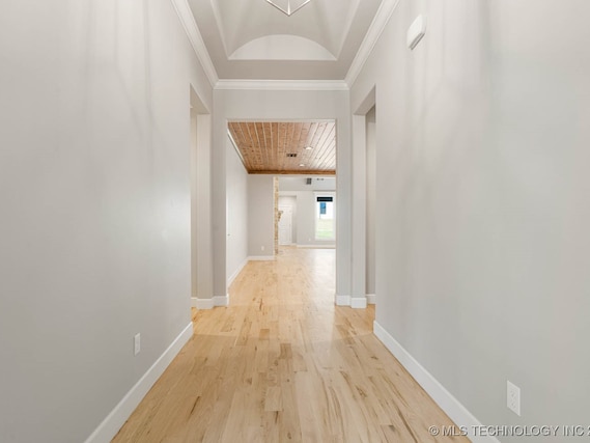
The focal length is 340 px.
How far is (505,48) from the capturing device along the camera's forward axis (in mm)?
1379

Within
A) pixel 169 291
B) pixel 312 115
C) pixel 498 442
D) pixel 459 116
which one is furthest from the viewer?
pixel 312 115

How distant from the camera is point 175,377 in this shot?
2.24m

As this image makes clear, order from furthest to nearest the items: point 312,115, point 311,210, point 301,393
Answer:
1. point 311,210
2. point 312,115
3. point 301,393

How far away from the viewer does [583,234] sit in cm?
106

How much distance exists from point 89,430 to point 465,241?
190 cm

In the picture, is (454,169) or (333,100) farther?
(333,100)

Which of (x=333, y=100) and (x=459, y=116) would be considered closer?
(x=459, y=116)

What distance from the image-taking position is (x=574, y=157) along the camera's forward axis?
108cm

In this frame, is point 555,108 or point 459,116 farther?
point 459,116

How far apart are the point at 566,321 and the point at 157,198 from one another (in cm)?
216

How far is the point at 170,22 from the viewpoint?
97.1 inches

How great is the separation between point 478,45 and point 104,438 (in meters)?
2.47

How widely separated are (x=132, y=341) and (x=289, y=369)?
3.57 ft

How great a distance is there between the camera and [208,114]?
397cm

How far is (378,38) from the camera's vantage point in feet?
9.90

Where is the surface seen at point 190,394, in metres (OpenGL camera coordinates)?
(-0.63, -1.05, -2.01)

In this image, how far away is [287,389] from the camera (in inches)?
82.0

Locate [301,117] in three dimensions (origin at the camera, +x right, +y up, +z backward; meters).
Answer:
(0.08, 1.30, -4.21)

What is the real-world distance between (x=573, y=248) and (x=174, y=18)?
2853 millimetres

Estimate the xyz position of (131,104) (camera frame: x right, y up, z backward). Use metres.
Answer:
(-0.89, 0.64, -1.80)

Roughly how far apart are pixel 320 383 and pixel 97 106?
1998mm

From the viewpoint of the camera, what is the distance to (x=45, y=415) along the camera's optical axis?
1120mm
